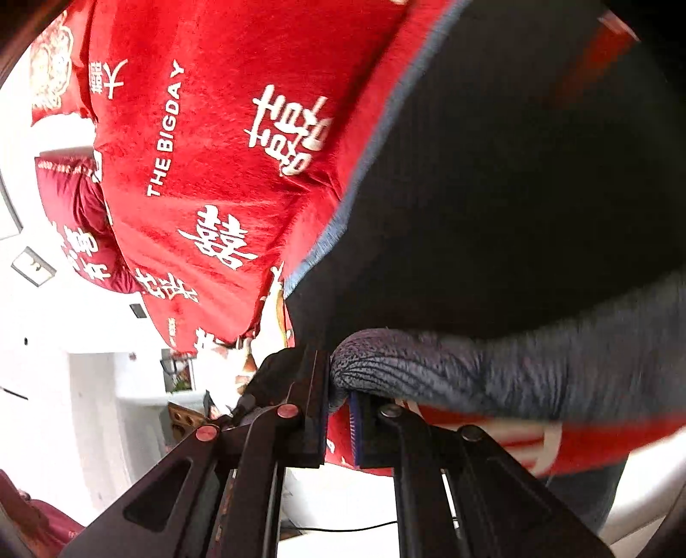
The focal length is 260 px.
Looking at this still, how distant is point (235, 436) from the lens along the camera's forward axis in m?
0.073

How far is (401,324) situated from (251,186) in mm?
398

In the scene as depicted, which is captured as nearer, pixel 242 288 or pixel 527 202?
pixel 527 202

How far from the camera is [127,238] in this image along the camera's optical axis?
58.7 cm

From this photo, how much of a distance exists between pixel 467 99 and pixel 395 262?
0.146m

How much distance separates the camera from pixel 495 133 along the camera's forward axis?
0.113 meters

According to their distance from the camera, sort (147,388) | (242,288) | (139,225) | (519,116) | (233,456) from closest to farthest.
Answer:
(233,456) → (519,116) → (139,225) → (242,288) → (147,388)

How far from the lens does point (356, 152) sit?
12.14 inches

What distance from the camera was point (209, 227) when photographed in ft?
1.819

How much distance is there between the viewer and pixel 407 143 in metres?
0.189

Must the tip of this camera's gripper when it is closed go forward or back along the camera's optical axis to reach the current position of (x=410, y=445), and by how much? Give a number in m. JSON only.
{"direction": "back", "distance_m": 0.064}

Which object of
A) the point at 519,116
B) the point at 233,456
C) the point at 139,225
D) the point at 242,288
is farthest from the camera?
the point at 242,288

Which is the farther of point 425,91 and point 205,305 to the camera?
point 205,305

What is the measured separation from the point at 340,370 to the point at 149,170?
596 millimetres

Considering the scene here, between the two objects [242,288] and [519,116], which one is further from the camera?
[242,288]

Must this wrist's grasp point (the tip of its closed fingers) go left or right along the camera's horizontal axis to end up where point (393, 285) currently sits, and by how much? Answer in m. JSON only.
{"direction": "right", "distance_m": 0.048}

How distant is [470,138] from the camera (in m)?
0.131

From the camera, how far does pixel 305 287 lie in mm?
429

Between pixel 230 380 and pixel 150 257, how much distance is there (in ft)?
2.148

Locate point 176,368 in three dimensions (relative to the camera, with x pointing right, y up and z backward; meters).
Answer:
(-1.834, -0.868, -2.535)

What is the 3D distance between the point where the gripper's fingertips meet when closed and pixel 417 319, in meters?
0.092

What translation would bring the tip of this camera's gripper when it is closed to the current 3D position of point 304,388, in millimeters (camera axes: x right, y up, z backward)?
(-13, 0, 34)

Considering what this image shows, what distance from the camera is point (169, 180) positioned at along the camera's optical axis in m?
0.449

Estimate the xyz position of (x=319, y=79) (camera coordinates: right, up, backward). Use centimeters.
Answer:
(-2.3, 29.4, -27.5)

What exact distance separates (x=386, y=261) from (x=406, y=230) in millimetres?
39

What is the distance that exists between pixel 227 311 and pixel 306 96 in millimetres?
803

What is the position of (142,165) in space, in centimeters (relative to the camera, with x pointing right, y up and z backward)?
(-42.4, 27.6, -40.7)
